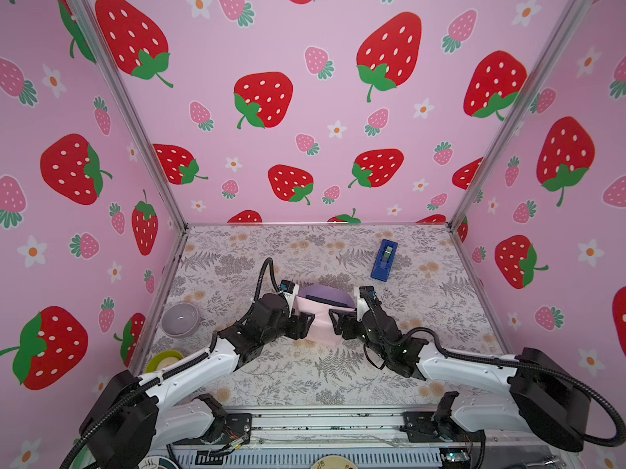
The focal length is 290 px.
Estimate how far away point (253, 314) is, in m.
0.638
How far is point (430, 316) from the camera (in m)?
0.968
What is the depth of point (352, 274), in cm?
108.2
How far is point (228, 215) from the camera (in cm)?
123.7
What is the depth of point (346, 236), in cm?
120.7
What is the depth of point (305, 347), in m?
0.900
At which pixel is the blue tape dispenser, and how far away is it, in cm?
(384, 261), 104.5 cm
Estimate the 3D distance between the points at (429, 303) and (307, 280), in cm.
44.1
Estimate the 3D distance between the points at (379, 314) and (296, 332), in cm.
21.5
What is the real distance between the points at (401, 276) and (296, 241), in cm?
43.8
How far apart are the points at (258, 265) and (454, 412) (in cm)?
76.1
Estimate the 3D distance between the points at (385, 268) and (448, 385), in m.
0.400
